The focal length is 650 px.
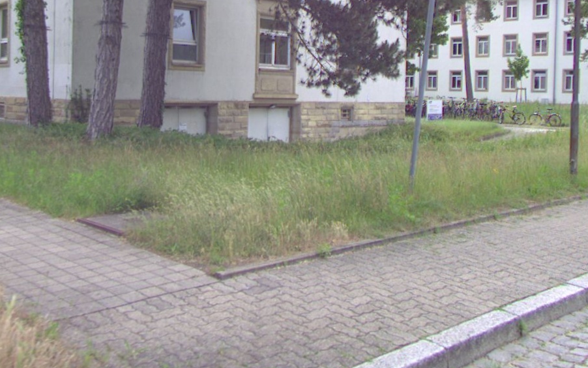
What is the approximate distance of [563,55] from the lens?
6468cm

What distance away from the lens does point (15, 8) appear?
45.0 ft

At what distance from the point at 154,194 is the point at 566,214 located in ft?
15.7

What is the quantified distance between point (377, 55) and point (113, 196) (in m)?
10.4

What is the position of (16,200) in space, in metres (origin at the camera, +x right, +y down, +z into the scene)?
(-3.26, 0.21, 7.36)

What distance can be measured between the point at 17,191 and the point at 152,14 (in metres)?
8.43

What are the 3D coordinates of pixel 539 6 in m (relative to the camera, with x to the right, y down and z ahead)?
(24.03, -16.98, 65.87)

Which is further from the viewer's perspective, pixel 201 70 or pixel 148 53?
pixel 201 70

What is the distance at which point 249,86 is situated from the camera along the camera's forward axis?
2284cm

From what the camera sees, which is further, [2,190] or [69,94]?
[69,94]

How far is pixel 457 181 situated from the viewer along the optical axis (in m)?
8.84

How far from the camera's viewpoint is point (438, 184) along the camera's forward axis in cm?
801

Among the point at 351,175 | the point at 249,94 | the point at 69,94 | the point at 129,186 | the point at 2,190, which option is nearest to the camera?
the point at 129,186

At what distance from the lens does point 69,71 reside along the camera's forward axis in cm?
1770

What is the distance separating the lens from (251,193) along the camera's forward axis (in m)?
6.86

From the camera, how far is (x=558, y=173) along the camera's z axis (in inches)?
404

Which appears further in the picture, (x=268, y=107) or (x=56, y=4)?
(x=268, y=107)

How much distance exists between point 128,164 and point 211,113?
13.2 meters

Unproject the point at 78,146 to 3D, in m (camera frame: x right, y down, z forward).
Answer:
(-4.05, -0.65, 11.82)

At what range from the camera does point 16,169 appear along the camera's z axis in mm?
8658

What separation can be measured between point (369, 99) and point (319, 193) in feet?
70.7

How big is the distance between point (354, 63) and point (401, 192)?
897cm

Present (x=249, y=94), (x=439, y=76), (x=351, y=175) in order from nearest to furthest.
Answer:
1. (x=351, y=175)
2. (x=249, y=94)
3. (x=439, y=76)
